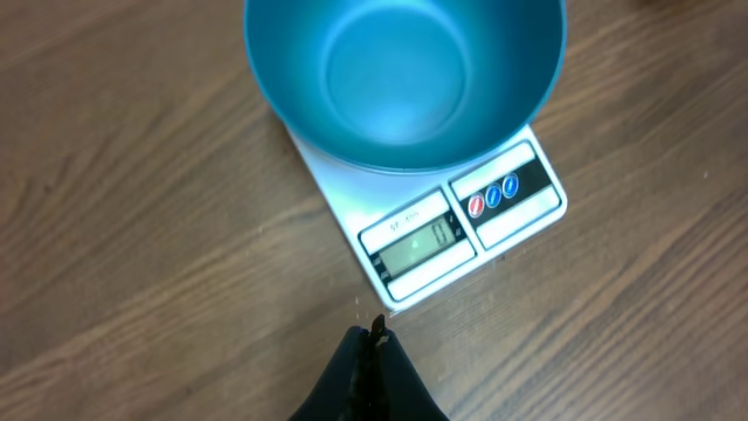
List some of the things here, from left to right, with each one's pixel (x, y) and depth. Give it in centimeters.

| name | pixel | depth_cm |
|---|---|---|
| white digital kitchen scale | [413, 236] | 26.2 |
| blue plastic bowl | [413, 85] | 25.4 |

